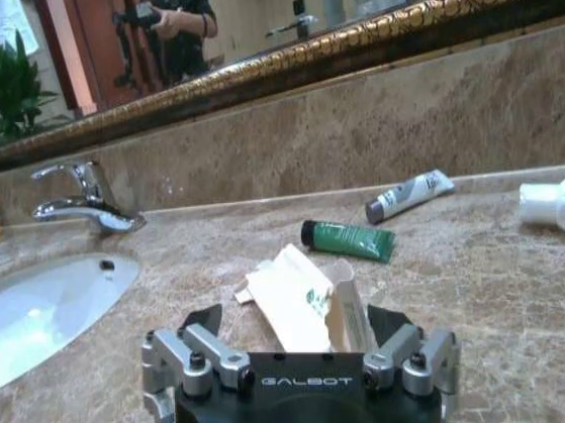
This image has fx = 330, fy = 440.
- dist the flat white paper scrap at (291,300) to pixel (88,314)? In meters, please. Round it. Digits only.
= 0.29
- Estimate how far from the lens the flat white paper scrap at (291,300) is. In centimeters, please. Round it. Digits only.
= 30
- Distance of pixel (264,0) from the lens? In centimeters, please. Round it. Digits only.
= 254
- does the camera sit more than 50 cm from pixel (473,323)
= No.
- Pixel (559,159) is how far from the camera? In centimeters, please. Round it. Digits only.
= 39
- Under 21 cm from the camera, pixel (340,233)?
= No.
